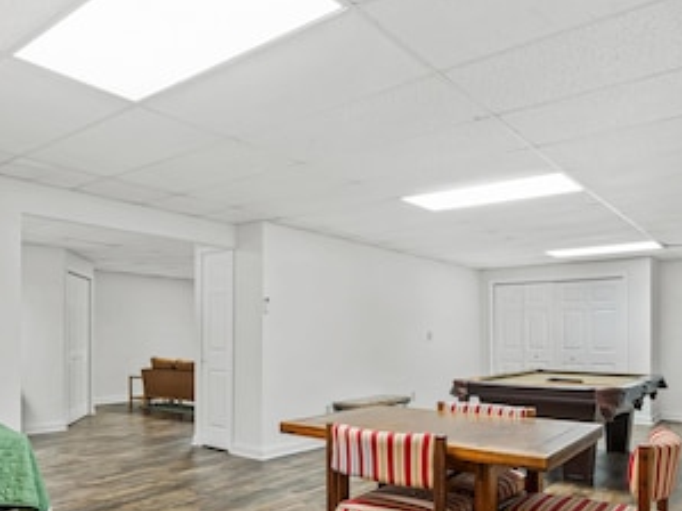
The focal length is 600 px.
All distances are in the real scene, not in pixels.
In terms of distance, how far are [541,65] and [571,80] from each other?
0.78 feet

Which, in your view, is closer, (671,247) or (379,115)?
(379,115)

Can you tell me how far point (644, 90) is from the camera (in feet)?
9.58

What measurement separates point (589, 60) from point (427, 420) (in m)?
1.71

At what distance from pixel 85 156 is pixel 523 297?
7682 mm

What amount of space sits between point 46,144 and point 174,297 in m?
7.67

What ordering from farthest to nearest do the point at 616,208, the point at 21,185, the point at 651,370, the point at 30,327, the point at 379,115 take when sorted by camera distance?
the point at 651,370, the point at 30,327, the point at 616,208, the point at 21,185, the point at 379,115

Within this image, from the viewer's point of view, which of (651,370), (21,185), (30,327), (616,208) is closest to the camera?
(21,185)

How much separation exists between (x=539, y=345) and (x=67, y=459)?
23.1ft

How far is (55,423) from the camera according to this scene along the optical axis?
6.74m

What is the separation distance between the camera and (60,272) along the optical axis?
724cm

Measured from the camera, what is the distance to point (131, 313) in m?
9.95

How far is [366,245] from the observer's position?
23.7ft

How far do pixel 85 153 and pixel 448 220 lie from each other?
3.45 meters

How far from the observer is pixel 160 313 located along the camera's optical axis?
34.3 feet

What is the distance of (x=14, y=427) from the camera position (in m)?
3.79

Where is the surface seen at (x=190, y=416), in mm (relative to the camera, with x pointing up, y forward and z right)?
(-2276, 8014, -2150)

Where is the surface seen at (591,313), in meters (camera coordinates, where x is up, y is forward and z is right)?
(-0.90, 9.04, 3.50)

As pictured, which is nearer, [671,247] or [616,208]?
[616,208]

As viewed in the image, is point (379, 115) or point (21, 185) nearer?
point (379, 115)

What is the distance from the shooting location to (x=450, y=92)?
2866mm

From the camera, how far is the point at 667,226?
6379 millimetres

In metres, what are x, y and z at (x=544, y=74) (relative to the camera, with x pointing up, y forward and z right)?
(0.72, 2.71, 0.80)
